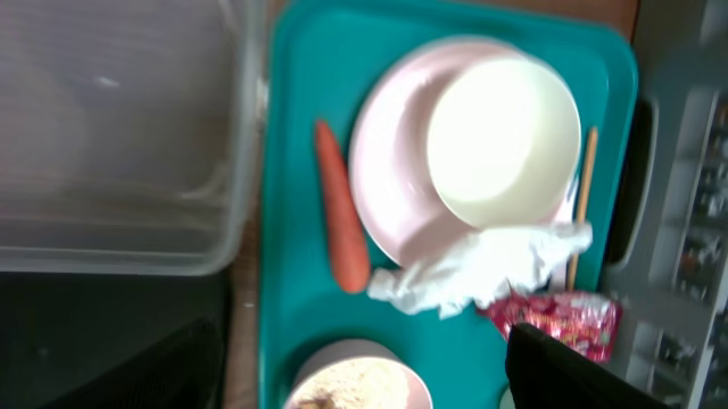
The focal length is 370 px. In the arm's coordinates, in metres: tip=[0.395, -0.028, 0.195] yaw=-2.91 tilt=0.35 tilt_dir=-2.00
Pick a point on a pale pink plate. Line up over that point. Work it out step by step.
Pale pink plate: at (413, 226)
Spot straight below the gripper: (307, 203)
Offset right in the picture ≈ 0.085 m
Offset up in the picture ≈ -0.020 m
Picture right, in the arm's axes = (cos(yaw), sin(yaw)) = (cos(-2.91), sin(-2.91)) = (-0.973, -0.230)
Picture up, in the arm's axes = (-sin(yaw), cos(yaw)) = (0.230, -0.973)
Move = offset right × picture right + offset up × picture up = 0.085 × (-0.973, -0.230) + (-0.020) × (0.230, -0.973) = (-0.087, 0.000) m
Goal = tip + move = (0.395, -0.028) + (-0.087, 0.000) = (0.308, -0.028) m
Length of the move = √((-0.087)² + 0.000²) = 0.087 m
Lined up before moving (within 0.02 m)? 0.087 ≥ 0.02, so no
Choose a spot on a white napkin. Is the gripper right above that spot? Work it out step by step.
White napkin: at (502, 259)
Spot straight below the gripper: (307, 203)
Offset right in the picture ≈ 0.133 m
Offset up in the picture ≈ -0.033 m
Picture right, in the arm's axes = (cos(yaw), sin(yaw)) = (cos(-2.91), sin(-2.91)) = (-0.973, -0.230)
Picture up, in the arm's axes = (-sin(yaw), cos(yaw)) = (0.230, -0.973)
Move = offset right × picture right + offset up × picture up = 0.133 × (-0.973, -0.230) + (-0.033) × (0.230, -0.973) = (-0.137, 0.002) m
Goal = tip + move = (0.395, -0.028) + (-0.137, 0.002) = (0.258, -0.026) m
Length of the move = √((-0.137)² + 0.002²) = 0.137 m
Lined up (within 0.02 m)? 0.137 ≥ 0.02, so no
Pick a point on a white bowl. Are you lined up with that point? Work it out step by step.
White bowl: at (504, 130)
Spot straight below the gripper: (307, 203)
Offset right in the picture ≈ 0.159 m
Offset up in the picture ≈ 0.058 m
Picture right, in the arm's axes = (cos(yaw), sin(yaw)) = (cos(-2.91), sin(-2.91)) = (-0.973, -0.230)
Picture up, in the arm's axes = (-sin(yaw), cos(yaw)) = (0.230, -0.973)
Move = offset right × picture right + offset up × picture up = 0.159 × (-0.973, -0.230) + 0.058 × (0.230, -0.973) = (-0.141, -0.093) m
Goal = tip + move = (0.395, -0.028) + (-0.141, -0.093) = (0.254, -0.121) m
Length of the move = √((-0.141)² + (-0.093)²) = 0.169 m
Lined up (within 0.02 m)? 0.169 ≥ 0.02, so no
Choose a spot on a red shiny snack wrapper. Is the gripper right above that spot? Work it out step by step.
Red shiny snack wrapper: at (577, 316)
Spot straight below the gripper: (307, 203)
Offset right in the picture ≈ 0.234 m
Offset up in the picture ≈ -0.102 m
Picture right, in the arm's axes = (cos(yaw), sin(yaw)) = (cos(-2.91), sin(-2.91)) = (-0.973, -0.230)
Picture up, in the arm's axes = (-sin(yaw), cos(yaw)) = (0.230, -0.973)
Move = offset right × picture right + offset up × picture up = 0.234 × (-0.973, -0.230) + (-0.102) × (0.230, -0.973) = (-0.251, 0.045) m
Goal = tip + move = (0.395, -0.028) + (-0.251, 0.045) = (0.144, 0.017) m
Length of the move = √((-0.251)² + 0.045²) = 0.255 m
Lined up (within 0.02 m)? 0.255 ≥ 0.02, so no
